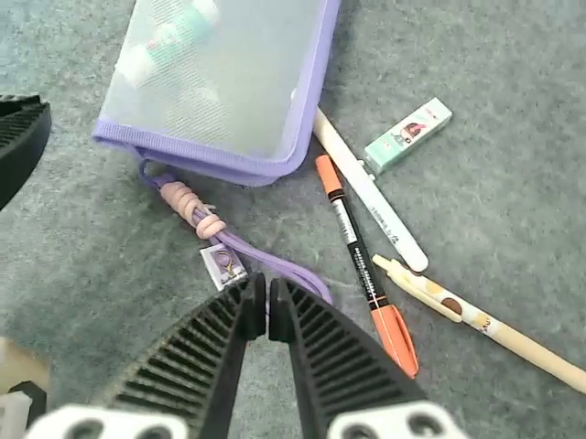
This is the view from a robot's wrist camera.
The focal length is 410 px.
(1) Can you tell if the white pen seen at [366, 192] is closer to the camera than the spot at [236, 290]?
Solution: no
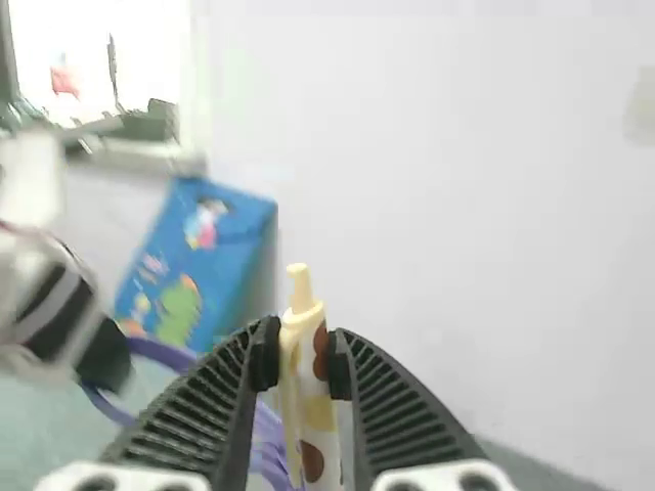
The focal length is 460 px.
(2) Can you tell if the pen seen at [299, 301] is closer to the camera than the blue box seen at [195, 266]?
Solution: yes
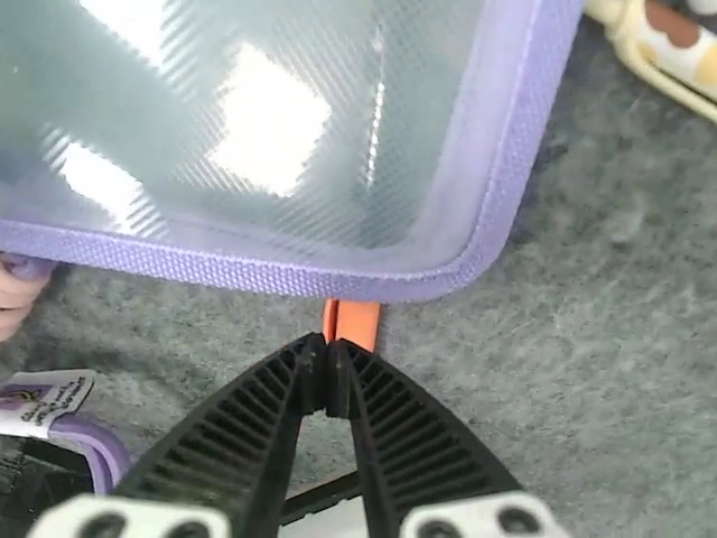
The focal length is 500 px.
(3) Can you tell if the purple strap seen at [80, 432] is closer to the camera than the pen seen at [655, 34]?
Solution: no
